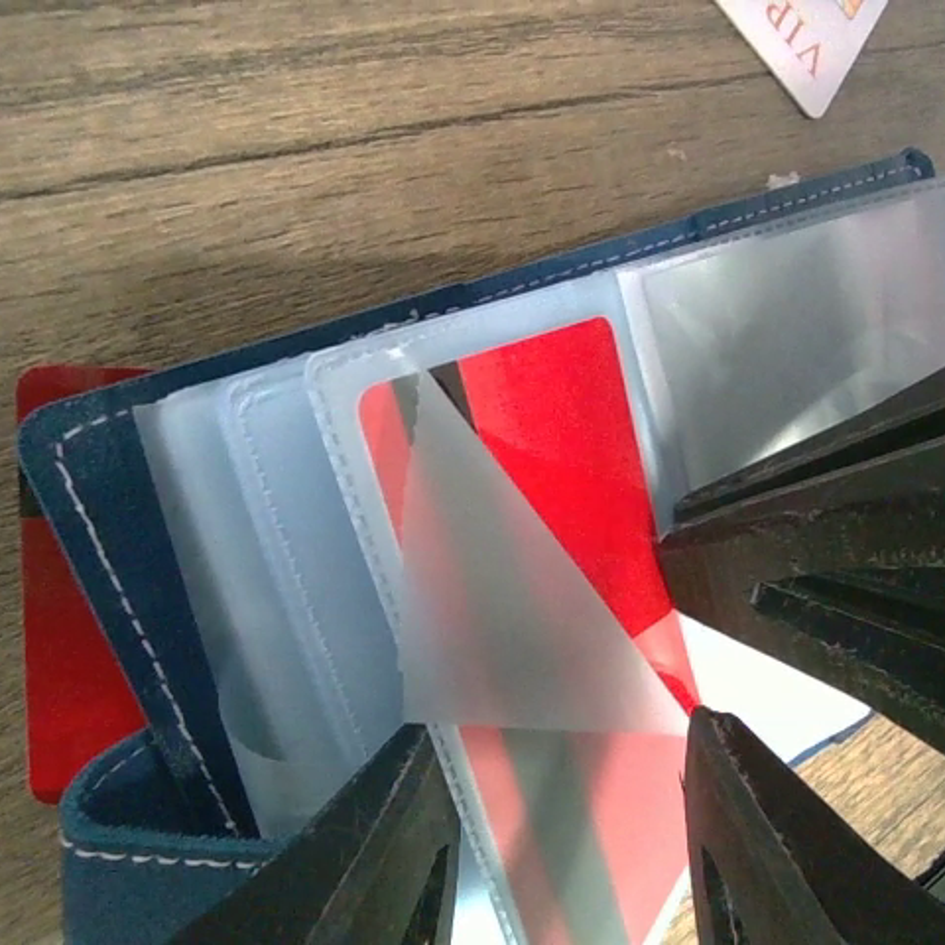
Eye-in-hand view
Forward gap along the gripper's axis between gripper tips and the white VIP card at pixel (x=808, y=40), in centimeters? Digits only.

9.6

In this picture, the white VIP card at pixel (x=808, y=40) is left of the gripper or right?

right

